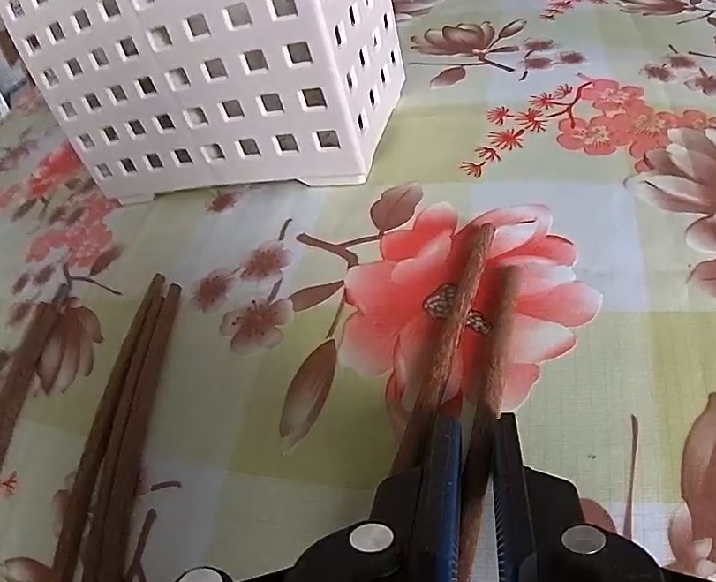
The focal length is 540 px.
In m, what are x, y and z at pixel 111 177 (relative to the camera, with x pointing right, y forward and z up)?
(-0.120, 0.239, 0.053)

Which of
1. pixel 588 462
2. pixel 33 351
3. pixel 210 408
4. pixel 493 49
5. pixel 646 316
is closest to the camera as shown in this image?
pixel 588 462

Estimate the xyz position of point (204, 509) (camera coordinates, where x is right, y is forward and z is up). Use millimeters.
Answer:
(-45, 140, -59)

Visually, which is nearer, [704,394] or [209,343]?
[704,394]

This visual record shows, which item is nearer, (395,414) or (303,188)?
(395,414)

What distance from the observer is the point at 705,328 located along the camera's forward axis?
5.14 inches

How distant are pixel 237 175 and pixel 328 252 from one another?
0.197 ft

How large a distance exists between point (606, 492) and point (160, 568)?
0.12m

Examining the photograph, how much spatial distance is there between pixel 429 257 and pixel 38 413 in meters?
0.16

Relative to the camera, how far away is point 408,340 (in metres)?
0.16

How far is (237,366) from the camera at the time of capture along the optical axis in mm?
169

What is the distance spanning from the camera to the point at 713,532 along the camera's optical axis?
9.7cm

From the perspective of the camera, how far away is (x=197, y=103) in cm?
19.4

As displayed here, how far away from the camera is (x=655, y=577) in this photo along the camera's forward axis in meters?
0.06

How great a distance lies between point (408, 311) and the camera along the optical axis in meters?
0.16

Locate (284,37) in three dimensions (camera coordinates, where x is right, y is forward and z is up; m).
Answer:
(-0.027, 0.163, 0.081)

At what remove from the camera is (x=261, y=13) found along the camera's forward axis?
157 mm

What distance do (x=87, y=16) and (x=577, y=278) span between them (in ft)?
0.65

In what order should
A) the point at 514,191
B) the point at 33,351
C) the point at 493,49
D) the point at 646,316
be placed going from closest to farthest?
the point at 646,316 < the point at 514,191 < the point at 33,351 < the point at 493,49

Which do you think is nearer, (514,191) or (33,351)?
(514,191)

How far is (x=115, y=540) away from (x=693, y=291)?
186 millimetres

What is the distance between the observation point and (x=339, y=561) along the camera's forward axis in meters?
0.07

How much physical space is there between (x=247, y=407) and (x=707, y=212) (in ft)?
0.54
